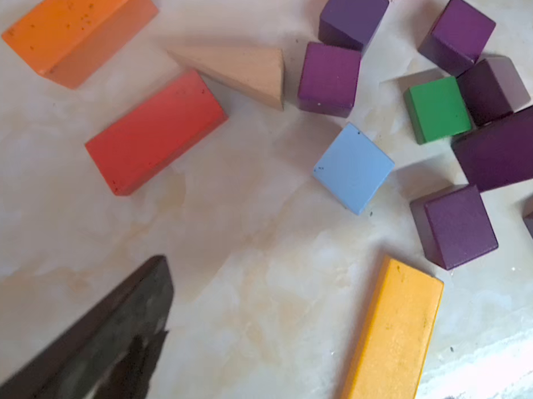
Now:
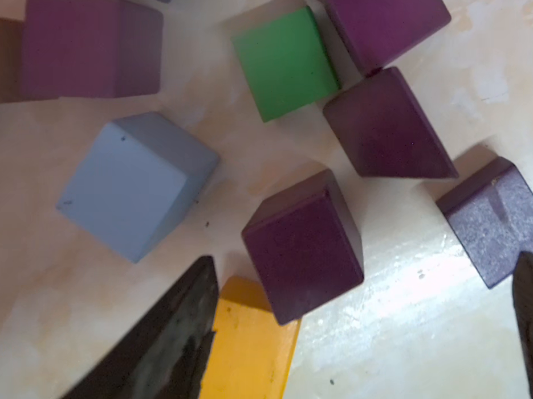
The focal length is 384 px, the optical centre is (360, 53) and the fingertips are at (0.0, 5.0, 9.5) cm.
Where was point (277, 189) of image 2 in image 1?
[420, 195]
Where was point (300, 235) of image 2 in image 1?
[463, 209]
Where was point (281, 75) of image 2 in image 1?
[437, 115]
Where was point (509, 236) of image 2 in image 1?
out of view
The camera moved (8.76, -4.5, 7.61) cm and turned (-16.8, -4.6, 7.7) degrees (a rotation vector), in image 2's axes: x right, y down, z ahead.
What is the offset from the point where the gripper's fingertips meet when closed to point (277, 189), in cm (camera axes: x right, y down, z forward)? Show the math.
Match in image 1: (420, 195)
Lens distortion: small
With the camera's turn undone = (420, 195) rotated by (16.8, 4.6, -7.7) degrees = (458, 67)
Parallax in x = 458 − 277 = 181 px
Pixels from centre = 458 − 360 = 98 px
Depth = (focal length × move right − pixels from centre × move ahead) ÷ parallax = (384 × 8.76 − 98 × 7.61) ÷ 181 = (3363.84 − 745.78) ÷ 181 = 2618.06 ÷ 181 = 14.5 cm
Right of the camera ≈ -3.1 cm
Down from the camera ≈ 4.8 cm
From the fingertips = (right, down, depth) − fingertips = (-3.1, 4.8, 14.5) − (0.0, 5.0, 9.5) = (-3.1, -0.2, 5.0) cm
Between the fingers? no
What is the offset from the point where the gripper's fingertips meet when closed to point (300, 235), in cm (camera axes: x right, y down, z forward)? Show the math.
Match in image 1: (463, 209)
Lens distortion: small
With the camera's turn undone = (463, 209) rotated by (16.8, 4.6, -7.7) degrees = (501, 75)
Parallax in x = 501 − 300 = 201 px
Pixels from centre = 501 − 360 = 141 px
Depth = (focal length × move right − pixels from centre × move ahead) ÷ parallax = (384 × 8.76 − 141 × 7.61) ÷ 201 = (3363.84 − 1073.01) ÷ 201 = 2290.83 ÷ 201 = 11.4 cm
Right of the camera ≈ -1.8 cm
Down from the camera ≈ 5.1 cm
From the fingertips = (right, down, depth) − fingertips = (-1.8, 5.1, 11.4) − (0.0, 5.0, 9.5) = (-1.8, 0.1, 1.9) cm
Between the fingers? no
